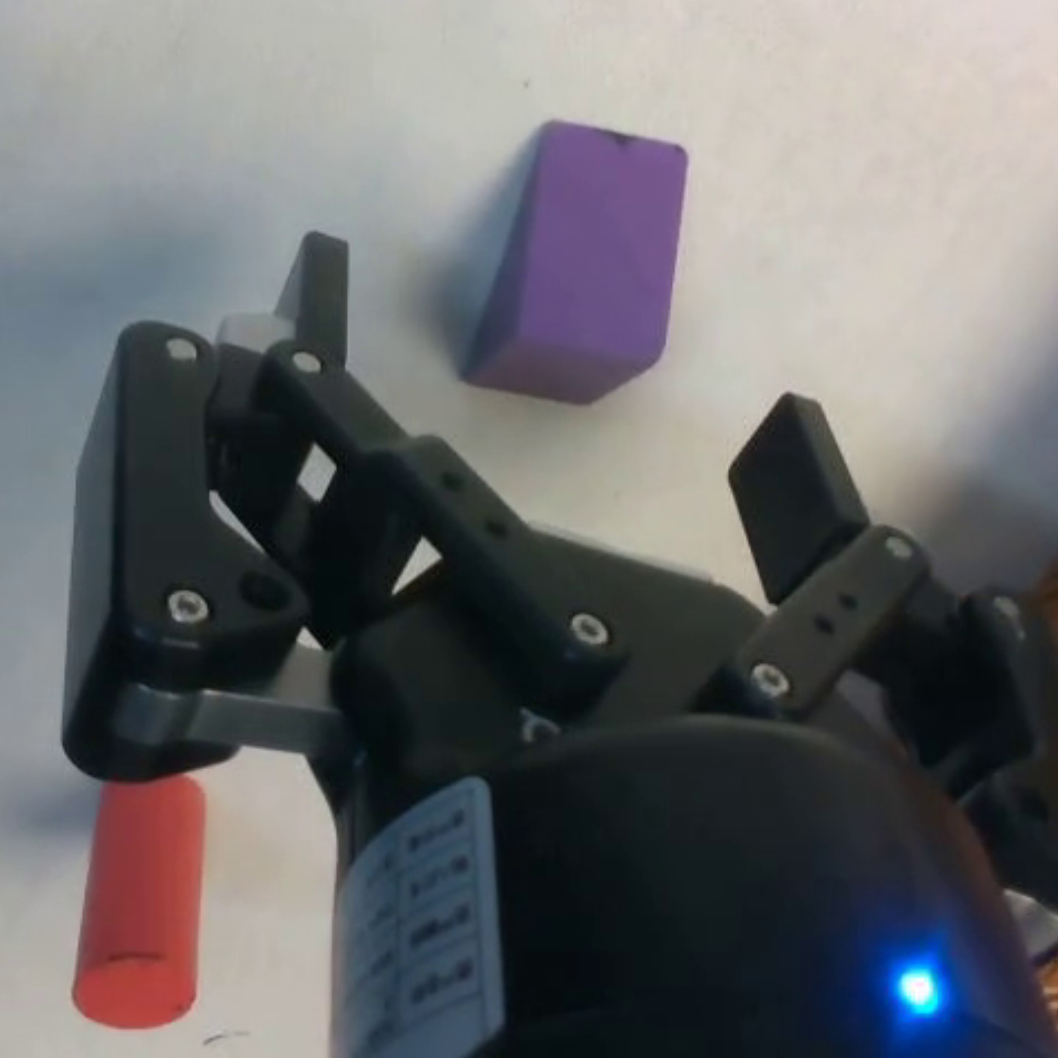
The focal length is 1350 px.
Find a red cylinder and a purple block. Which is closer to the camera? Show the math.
Red cylinder: at (134, 981), depth ≈ 32.0 cm
Purple block: at (580, 301), depth ≈ 25.4 cm
Comparison: 25.4 < 32.0
Closer: purple block
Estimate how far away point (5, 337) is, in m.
0.28
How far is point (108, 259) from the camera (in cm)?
27.0
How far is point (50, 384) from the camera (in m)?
0.29
